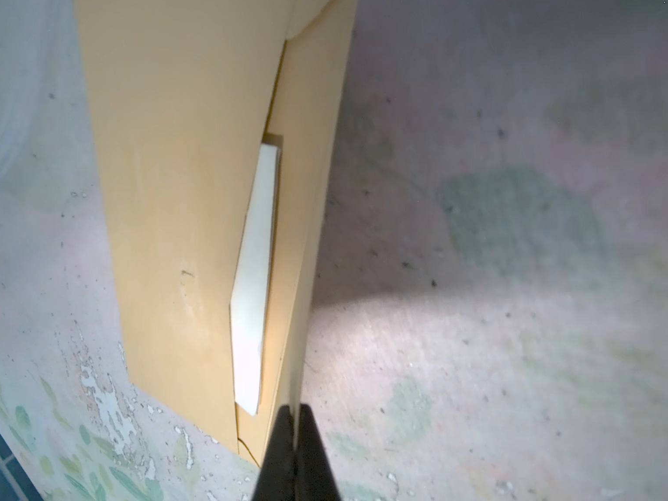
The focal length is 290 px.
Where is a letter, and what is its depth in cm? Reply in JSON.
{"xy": [255, 272], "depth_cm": 12.9}
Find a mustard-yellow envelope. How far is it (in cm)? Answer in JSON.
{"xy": [173, 204], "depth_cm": 14.0}
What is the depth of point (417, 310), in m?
0.110
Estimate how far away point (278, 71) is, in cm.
10.0
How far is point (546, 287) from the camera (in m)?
0.091
